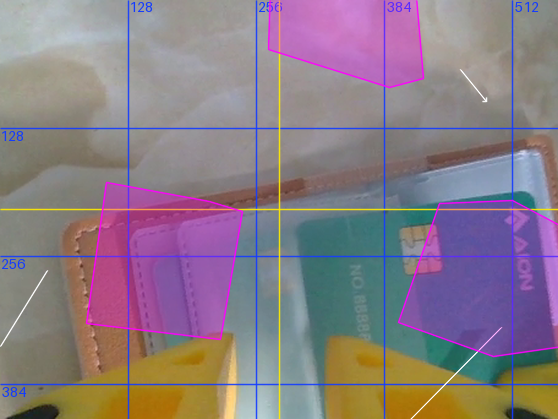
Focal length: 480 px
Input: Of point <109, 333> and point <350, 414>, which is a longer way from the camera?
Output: point <109, 333>
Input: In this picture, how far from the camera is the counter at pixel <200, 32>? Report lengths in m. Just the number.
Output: 0.116
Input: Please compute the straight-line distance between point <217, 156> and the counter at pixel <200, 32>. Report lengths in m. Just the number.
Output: 0.031
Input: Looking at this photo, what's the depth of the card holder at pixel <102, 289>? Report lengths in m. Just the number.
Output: 0.103
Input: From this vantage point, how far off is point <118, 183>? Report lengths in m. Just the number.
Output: 0.107
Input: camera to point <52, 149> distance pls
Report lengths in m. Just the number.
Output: 0.101
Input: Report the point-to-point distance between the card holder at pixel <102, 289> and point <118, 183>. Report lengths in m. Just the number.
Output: 0.023
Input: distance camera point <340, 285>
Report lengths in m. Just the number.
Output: 0.115
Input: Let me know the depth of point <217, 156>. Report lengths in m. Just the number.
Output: 0.117
